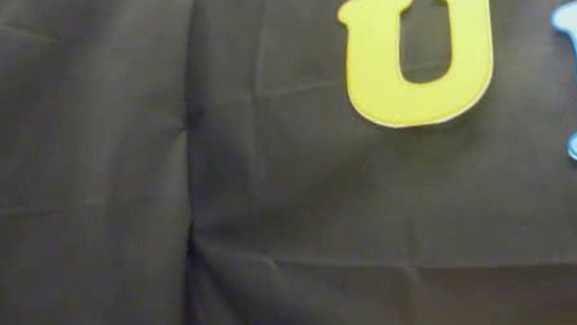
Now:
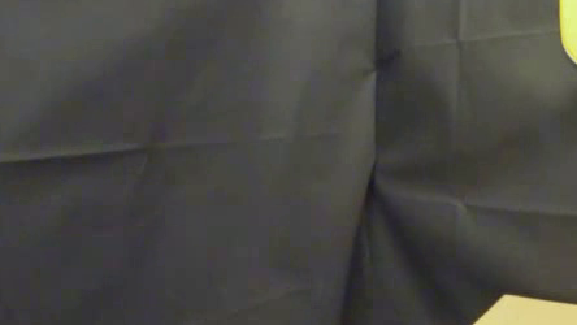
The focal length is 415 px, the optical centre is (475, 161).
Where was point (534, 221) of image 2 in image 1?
[336, 274]
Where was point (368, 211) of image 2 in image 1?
[192, 270]
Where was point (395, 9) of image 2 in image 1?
[202, 63]
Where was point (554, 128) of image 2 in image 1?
[342, 180]
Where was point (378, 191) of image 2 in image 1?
[198, 251]
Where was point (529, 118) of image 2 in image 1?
[319, 172]
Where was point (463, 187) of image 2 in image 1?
[268, 244]
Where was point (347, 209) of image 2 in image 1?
[172, 271]
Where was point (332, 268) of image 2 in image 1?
out of view
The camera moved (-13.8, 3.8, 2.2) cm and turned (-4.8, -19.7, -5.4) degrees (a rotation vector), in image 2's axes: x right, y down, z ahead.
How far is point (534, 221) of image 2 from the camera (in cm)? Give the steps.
In image 1: (336, 274)
Lens distortion: too large to triangulate
Depth by eye ≈ 82.4 cm
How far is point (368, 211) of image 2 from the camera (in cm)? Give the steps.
In image 1: (192, 270)
Lens distortion: too large to triangulate
Depth by eye ≈ 107.8 cm
